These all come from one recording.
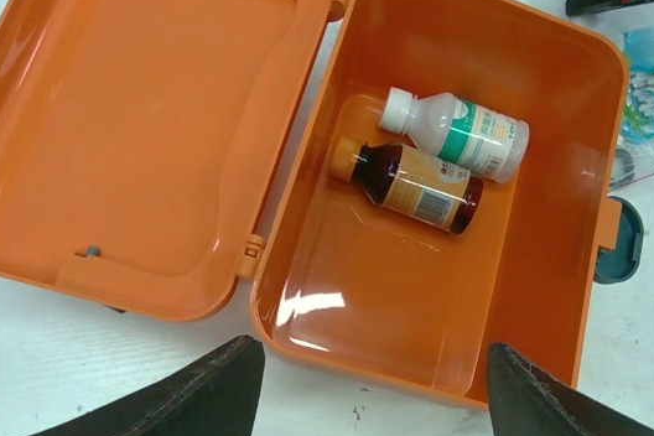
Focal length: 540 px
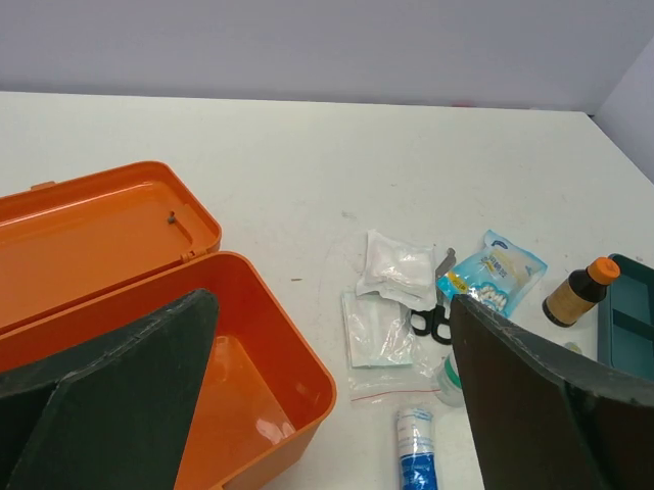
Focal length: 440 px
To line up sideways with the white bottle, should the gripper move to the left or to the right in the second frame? Right.
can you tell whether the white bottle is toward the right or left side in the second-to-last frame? Right.
